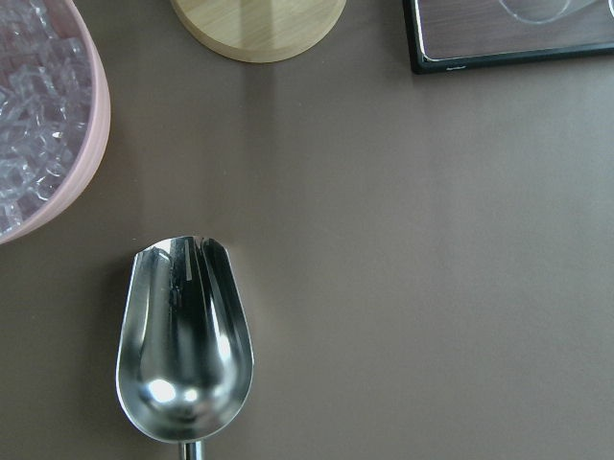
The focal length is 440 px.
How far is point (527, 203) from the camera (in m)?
0.37
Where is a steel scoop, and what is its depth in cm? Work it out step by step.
Position in the image: (184, 369)
Edges: (174, 442), (203, 239)
Span in the image = √((203 - 174)² + (442 - 239)²) = 205 px
True span ≈ 14.6 cm
Depth = focal length · true span / span in the image = 440 · 14.6 / 205 = 31.3 cm
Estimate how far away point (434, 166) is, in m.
0.36
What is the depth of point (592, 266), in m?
0.37
